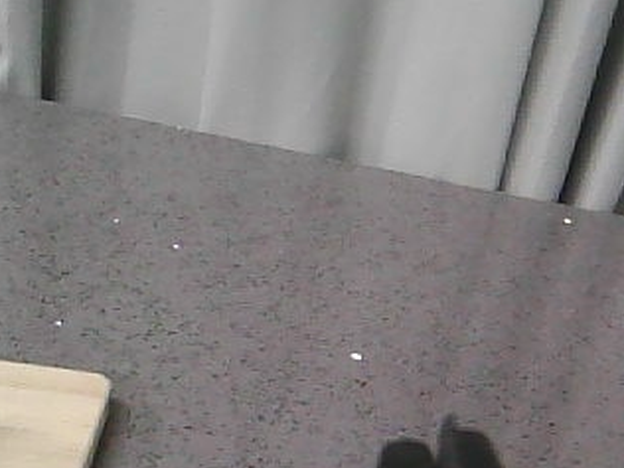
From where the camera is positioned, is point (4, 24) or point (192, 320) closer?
point (192, 320)

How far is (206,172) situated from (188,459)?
280 mm

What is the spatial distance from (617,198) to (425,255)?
210 millimetres

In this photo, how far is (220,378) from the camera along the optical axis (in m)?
0.50

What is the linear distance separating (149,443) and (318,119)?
0.34 m

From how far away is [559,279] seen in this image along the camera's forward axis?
64.1 centimetres

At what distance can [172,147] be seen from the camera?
2.326ft

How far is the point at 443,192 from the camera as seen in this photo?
72.3cm

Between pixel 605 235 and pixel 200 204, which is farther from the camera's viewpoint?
pixel 605 235

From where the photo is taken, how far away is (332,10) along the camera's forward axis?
0.69 m

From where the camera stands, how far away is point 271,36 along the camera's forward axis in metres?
0.70

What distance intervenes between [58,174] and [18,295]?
13.6cm

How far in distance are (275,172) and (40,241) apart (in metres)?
0.18

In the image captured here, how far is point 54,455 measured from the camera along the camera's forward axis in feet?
1.35

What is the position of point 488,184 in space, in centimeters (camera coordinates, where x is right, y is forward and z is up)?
(13.7, 74.1, 3.9)

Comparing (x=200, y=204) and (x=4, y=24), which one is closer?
(x=200, y=204)

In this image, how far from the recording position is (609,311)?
0.62 m

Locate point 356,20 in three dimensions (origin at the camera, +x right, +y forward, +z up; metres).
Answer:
(0.032, 0.703, 0.154)

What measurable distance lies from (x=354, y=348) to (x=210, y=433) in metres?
0.11

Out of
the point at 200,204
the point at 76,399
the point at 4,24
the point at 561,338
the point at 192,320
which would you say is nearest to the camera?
the point at 76,399

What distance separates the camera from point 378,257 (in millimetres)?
625

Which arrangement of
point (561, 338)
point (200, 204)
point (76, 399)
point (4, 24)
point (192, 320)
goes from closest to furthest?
point (76, 399) → point (192, 320) → point (561, 338) → point (200, 204) → point (4, 24)

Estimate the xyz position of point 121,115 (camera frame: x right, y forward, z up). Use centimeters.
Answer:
(-14.2, 76.2, 9.0)
